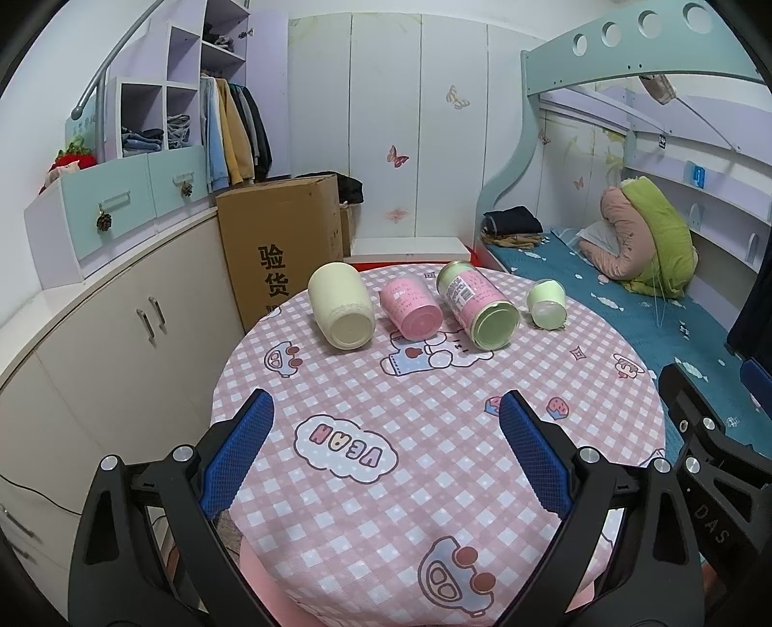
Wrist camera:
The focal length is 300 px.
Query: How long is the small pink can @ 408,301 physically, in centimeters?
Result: 9 cm
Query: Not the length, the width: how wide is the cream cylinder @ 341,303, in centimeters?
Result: 7 cm
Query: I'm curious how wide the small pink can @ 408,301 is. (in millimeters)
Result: 59 mm
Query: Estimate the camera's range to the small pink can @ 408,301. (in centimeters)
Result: 36 cm
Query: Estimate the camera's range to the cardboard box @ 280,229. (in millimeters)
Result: 1028 mm
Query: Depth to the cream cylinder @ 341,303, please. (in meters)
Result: 0.33 m
